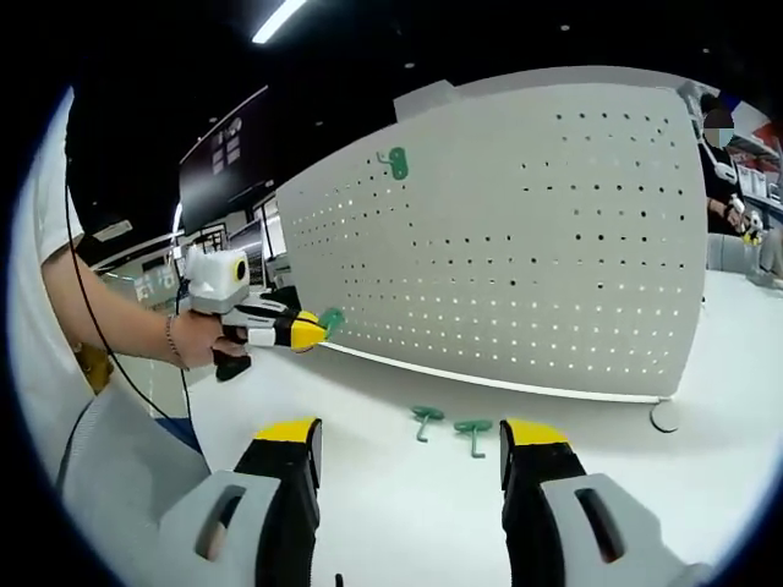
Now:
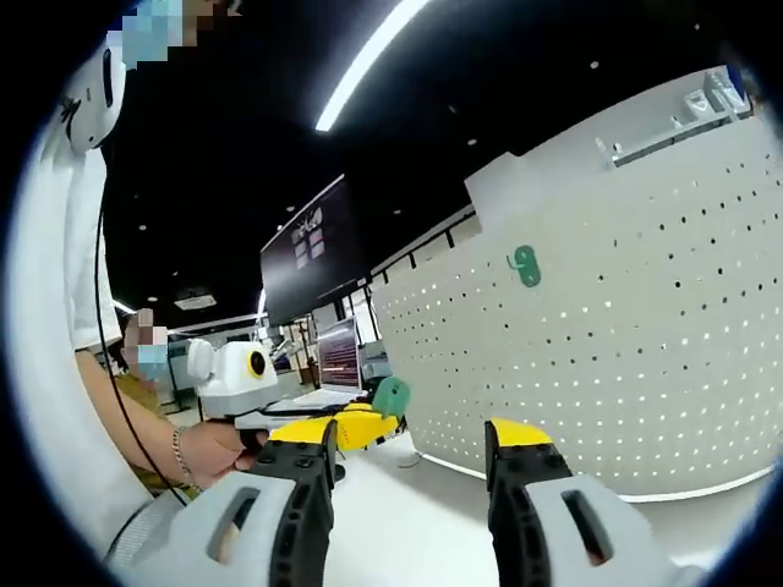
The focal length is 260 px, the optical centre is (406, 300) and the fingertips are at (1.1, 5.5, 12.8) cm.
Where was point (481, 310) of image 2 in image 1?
[360, 200]
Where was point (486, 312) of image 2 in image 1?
[364, 201]
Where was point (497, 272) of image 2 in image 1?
[375, 167]
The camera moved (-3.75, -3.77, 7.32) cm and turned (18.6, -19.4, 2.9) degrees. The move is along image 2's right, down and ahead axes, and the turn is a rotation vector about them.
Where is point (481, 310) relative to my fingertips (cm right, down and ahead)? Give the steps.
In image 1: (360, 200)
Lens distortion: too large to triangulate
Depth ≈ 32.1 cm
Right of the camera ≈ 9.6 cm
Down from the camera ≈ 1.2 cm
From the fingertips = (right, down, depth) - fingertips = (9.6, 1.2, 32.1) - (1.1, 5.5, 12.8) = (8.5, -4.3, 19.3) cm
Between the fingers? no
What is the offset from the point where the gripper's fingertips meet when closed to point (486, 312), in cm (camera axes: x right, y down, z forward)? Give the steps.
In image 1: (364, 201)
Lens distortion: too large to triangulate
Depth ≈ 31.6 cm
Right of the camera ≈ 10.1 cm
Down from the camera ≈ 1.5 cm
From the fingertips = (right, down, depth) - fingertips = (10.1, 1.5, 31.6) - (1.1, 5.5, 12.8) = (9.0, -4.0, 18.8) cm
Between the fingers? no
